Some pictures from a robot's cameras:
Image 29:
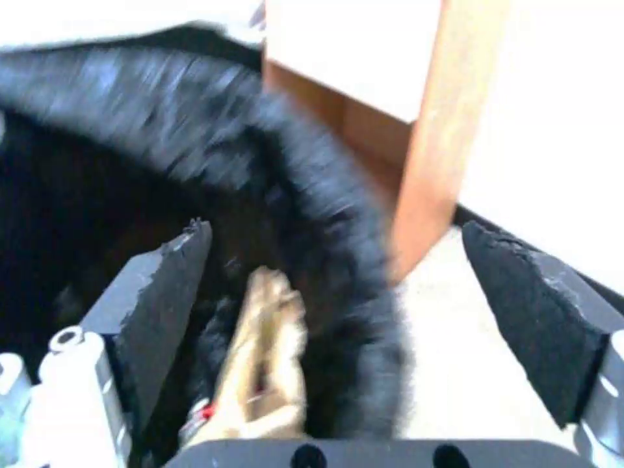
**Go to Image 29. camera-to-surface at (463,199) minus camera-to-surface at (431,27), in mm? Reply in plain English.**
From the viewpoint, the surface at (463,199) is farther than the surface at (431,27) by approximately 378 millimeters.

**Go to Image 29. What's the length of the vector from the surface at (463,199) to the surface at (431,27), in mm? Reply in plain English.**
The estimated distance from the surface at (431,27) to the surface at (463,199) is 462 millimeters.

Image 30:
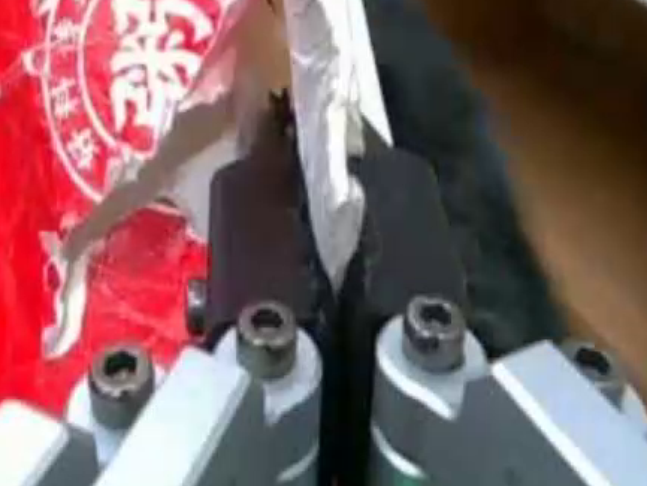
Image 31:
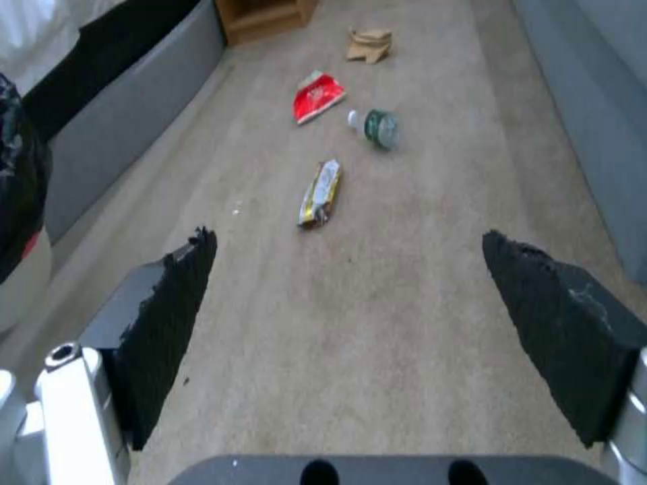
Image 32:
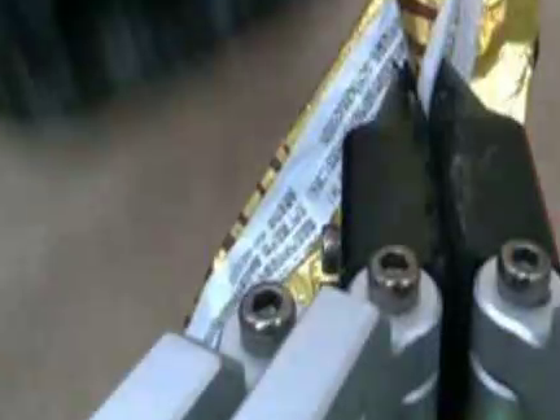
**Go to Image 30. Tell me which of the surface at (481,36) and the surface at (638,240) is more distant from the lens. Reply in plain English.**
Comparing how far the surface at (481,36) and the surface at (638,240) are from the camera, the farther is the surface at (481,36).

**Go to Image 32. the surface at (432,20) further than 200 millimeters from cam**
no

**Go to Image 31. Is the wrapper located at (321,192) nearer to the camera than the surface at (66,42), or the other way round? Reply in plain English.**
Of the two, the surface at (66,42) and the wrapper located at (321,192), the one nearest the camera is the wrapper located at (321,192).

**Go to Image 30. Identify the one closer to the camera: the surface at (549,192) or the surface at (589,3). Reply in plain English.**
The surface at (549,192) and the surface at (589,3) differ in depth, and the closer of them is the surface at (549,192).

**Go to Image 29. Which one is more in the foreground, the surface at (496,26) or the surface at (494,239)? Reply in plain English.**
Looking at the surface at (496,26) and the surface at (494,239), what sits nearer the lens is the surface at (494,239).

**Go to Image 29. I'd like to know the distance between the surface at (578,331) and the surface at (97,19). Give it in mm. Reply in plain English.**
The distance from the surface at (578,331) to the surface at (97,19) is 635 millimeters.

